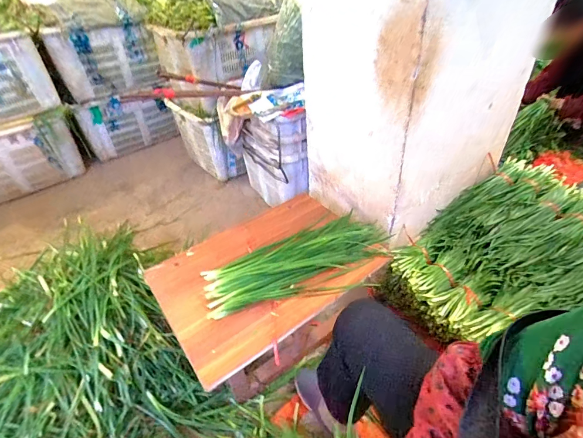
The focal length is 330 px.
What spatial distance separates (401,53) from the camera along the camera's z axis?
2.360ft

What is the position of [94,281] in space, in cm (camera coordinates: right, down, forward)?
(-50.7, 16.1, 85.0)

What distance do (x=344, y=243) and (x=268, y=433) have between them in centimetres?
50.5

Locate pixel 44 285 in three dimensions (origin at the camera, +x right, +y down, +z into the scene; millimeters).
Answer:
(-625, 167, 836)

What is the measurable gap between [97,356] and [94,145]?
1.431m

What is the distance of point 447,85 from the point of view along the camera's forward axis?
86.2 cm

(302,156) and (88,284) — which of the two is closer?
(88,284)

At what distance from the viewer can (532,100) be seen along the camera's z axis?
5.751ft

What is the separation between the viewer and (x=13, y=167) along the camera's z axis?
161.1 centimetres

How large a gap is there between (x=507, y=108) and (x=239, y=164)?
1.122 metres

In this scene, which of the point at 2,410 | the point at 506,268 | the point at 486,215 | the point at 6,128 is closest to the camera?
the point at 2,410

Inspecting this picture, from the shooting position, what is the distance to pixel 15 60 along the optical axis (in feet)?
4.649

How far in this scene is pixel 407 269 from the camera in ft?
3.241

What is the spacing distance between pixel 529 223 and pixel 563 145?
39.06 inches

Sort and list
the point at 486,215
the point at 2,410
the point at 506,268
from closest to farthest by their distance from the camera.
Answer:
the point at 2,410 < the point at 506,268 < the point at 486,215

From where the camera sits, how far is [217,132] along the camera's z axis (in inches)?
57.37

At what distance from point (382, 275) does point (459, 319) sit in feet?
0.783

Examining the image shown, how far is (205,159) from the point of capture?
1662 mm

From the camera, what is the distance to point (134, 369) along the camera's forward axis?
2.741ft

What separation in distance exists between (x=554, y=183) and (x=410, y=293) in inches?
27.84

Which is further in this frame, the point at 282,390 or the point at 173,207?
the point at 173,207

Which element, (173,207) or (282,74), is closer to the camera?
(282,74)

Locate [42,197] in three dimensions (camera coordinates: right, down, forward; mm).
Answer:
(-1316, -113, 1745)
